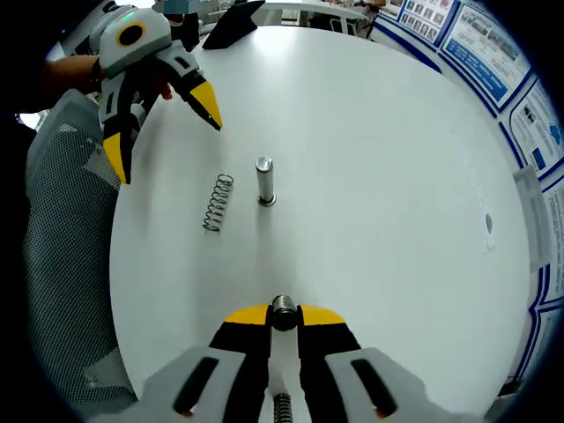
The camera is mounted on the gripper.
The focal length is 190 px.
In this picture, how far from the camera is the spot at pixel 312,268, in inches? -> The camera is 6.0 inches from the spot at pixel 312,268.
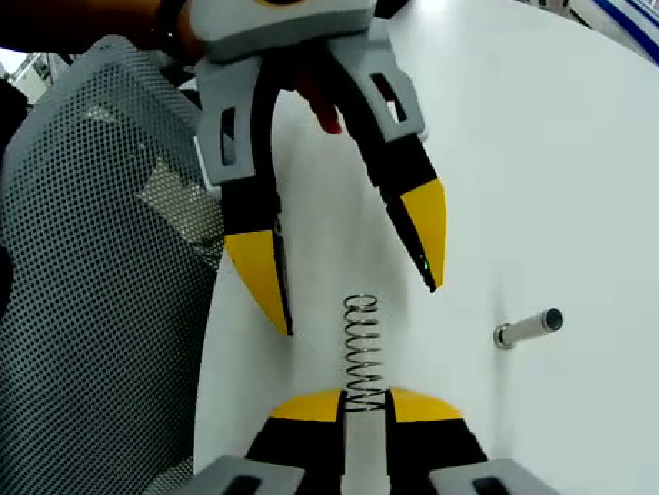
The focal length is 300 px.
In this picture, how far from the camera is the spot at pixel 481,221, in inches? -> The camera is 7.5 inches from the spot at pixel 481,221.
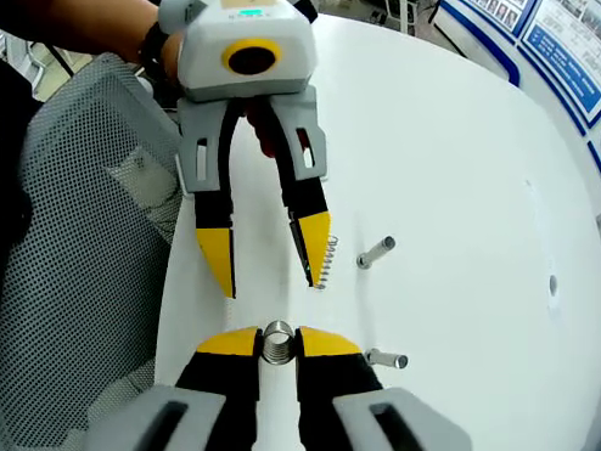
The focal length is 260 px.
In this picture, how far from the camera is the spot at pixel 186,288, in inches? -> The camera is 8.6 inches from the spot at pixel 186,288.
